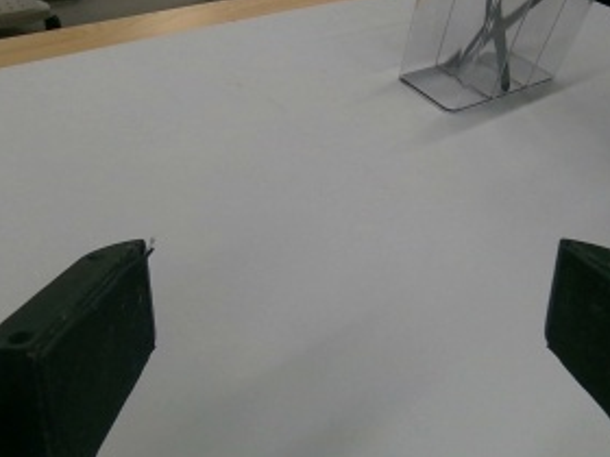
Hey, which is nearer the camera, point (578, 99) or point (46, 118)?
point (46, 118)

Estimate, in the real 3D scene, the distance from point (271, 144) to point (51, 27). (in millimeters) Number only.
1725

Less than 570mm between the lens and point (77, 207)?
Yes

